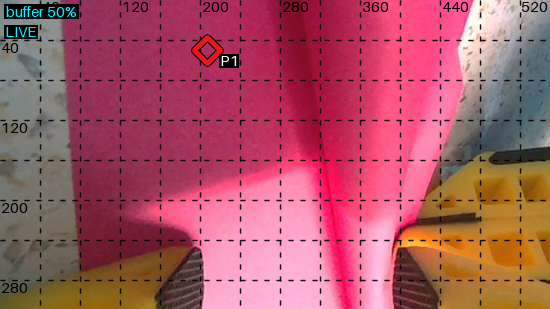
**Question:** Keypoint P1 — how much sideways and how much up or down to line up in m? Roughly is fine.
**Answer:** 0.01 meters left, 0.05 meters up.

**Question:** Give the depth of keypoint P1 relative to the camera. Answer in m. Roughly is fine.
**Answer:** 0.08 meters.

